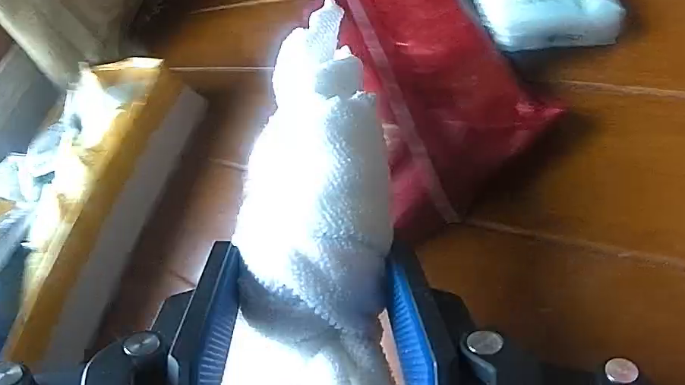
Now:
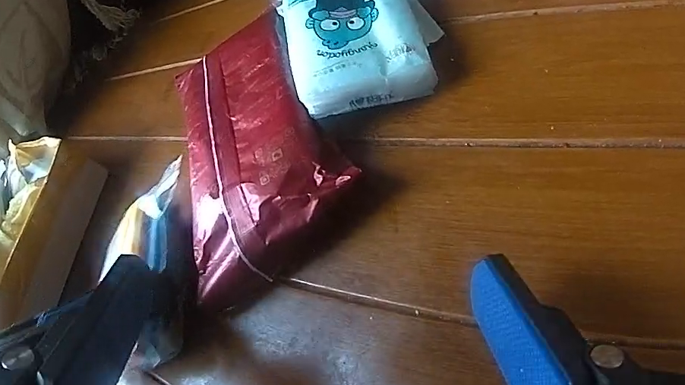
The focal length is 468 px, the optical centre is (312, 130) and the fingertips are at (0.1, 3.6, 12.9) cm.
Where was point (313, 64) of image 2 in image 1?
out of view
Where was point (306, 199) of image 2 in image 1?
[512, 128]
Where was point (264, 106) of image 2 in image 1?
[444, 33]
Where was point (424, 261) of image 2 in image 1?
[626, 204]
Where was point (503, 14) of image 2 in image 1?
out of view
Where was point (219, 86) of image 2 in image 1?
[373, 13]
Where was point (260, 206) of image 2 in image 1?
[463, 132]
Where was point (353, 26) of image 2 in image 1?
out of view
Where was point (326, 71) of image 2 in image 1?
[525, 2]
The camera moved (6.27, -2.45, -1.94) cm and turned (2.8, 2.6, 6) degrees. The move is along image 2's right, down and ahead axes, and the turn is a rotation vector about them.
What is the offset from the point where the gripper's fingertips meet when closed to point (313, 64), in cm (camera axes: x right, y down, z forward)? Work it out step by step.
Match in image 1: out of view, so can't triangulate
Depth ≈ 18.8 cm
Right of the camera = (x - centre x) × depth / focal length = (313 - 312) × 18.8 / 468 = 0.0 cm
Down from the camera = (y - centre y) × depth / focal length = (64 - 130) × 18.8 / 468 = -2.7 cm
From the fingertips = (right, down, depth) - fingertips = (0.0, -2.7, 18.8) - (0.1, 3.6, 12.9) = (-0.1, -6.3, 5.9) cm
If I closed now, would that point be between the fingertips? no
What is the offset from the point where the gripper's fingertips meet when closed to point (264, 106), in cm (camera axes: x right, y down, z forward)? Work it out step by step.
Match in image 1: (444, 33)
Lens distortion: small
With the camera's turn undone = (444, 33) rotated by (-2.8, -2.6, -6) degrees = (411, 46)
Disparity in x = 411 - 264 = 147 px
Pixels from centre = 411 - 312 = 99 px
Depth = (focal length × move right - pixels from centre × move ahead) / disparity = (468 × 6.27 - 99 × (-1.94)) / 147 = (2934.36 - (-192.06)) / 147 = 3126.42 / 147 = 21.3 cm
Right of the camera = (x - centre x) × depth / focal length = (264 - 312) × 21.3 / 468 = -2.2 cm
Down from the camera = (y - centre y) × depth / focal length = (106 - 130) × 21.3 / 468 = -1.1 cm
From the fingertips = (right, down, depth) - fingertips = (-2.2, -1.1, 21.3) - (0.1, 3.6, 12.9) = (-2.3, -4.7, 8.4) cm
If I closed now, would that point be between the fingertips? no
